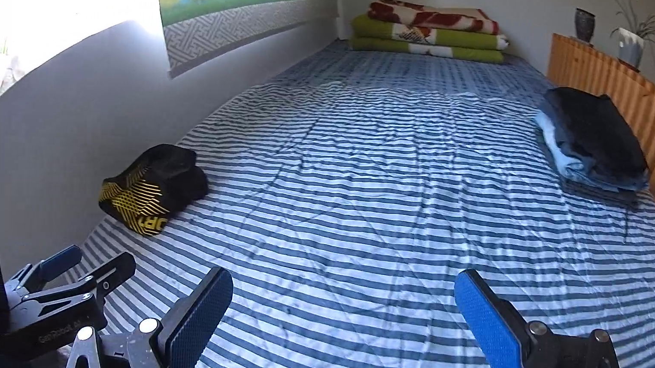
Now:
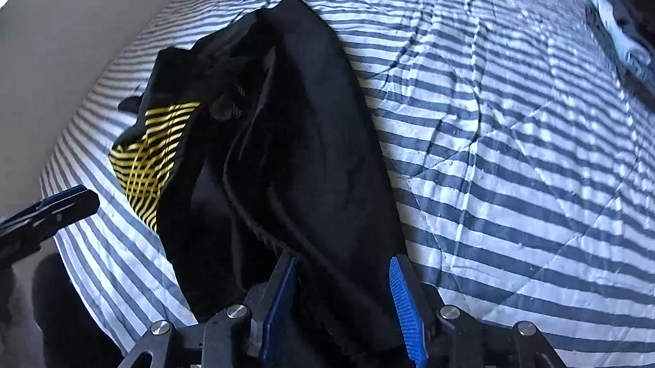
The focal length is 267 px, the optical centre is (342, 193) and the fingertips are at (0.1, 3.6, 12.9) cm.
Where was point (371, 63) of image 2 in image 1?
[400, 225]
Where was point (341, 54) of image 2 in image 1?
[382, 220]
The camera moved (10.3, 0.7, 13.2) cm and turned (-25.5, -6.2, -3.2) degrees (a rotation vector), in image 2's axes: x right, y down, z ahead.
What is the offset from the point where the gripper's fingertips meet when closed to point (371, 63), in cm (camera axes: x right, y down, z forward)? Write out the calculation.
In image 1: (400, 225)
Lens distortion: small
Without the rotation = (400, 225) rotated by (25.5, 6.2, 3.2) degrees = (436, 106)
Parallax in x = 436 - 371 = 65 px
Pixels from centre = 436 - 342 = 94 px
Depth = (focal length * move right - pixels from centre * move ahead) / parallax = (267 * 10.3 - 94 * 13.2) / 65 = (2750.1 - 1240.8) / 65 = 1509.3 / 65 = 23.2 cm
Right of the camera ~ 2.8 cm
Down from the camera ~ -12.5 cm
From the fingertips = (right, down, depth) - fingertips = (2.8, -12.5, 23.2) - (0.1, 3.6, 12.9) = (2.7, -16.1, 10.3) cm
If I closed now, would that point be between the fingertips? no
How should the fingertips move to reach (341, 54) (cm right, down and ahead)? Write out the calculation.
In image 1: (382, 220)
Lens distortion: noticeable, but triangulation still works here
Without the rotation = (382, 220) rotated by (25.5, 6.2, 3.2) degrees = (418, 100)
Parallax in x = 418 - 341 = 77 px
Pixels from centre = 418 - 342 = 76 px
Depth = (focal length * move right - pixels from centre * move ahead) / parallax = (267 * 10.3 - 76 * 13.2) / 77 = (2750.1 - 1003.2) / 77 = 1746.9 / 77 = 22.7 cm
Right of the camera ~ -0.1 cm
Down from the camera ~ -13.2 cm
From the fingertips = (right, down, depth) - fingertips = (-0.1, -13.2, 22.7) - (0.1, 3.6, 12.9) = (-0.2, -16.8, 9.8) cm
If I closed now, would that point be between the fingertips? no
